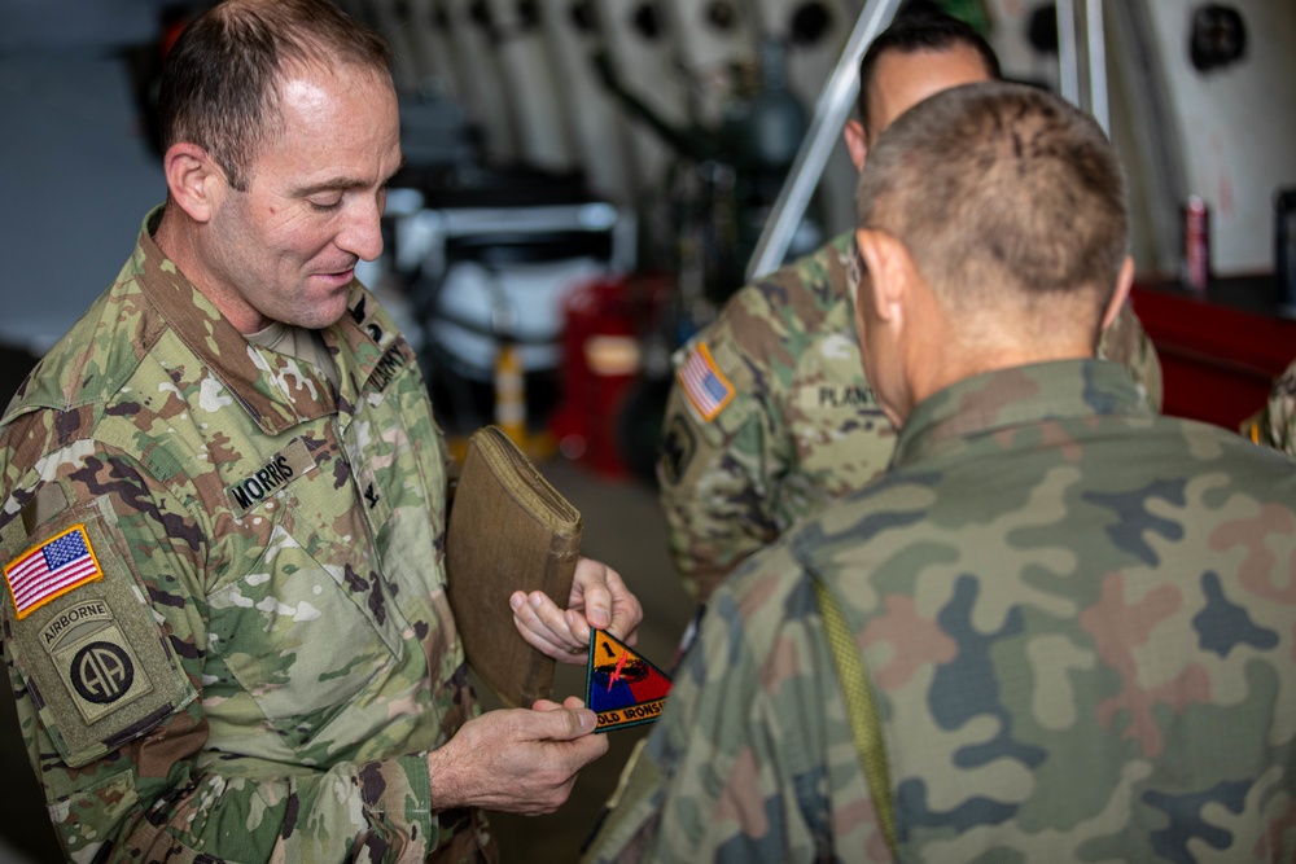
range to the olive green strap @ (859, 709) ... 3.9 ft
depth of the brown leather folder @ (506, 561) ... 5.2 ft
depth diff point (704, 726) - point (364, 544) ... -1.0 ft
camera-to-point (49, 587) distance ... 4.5 ft
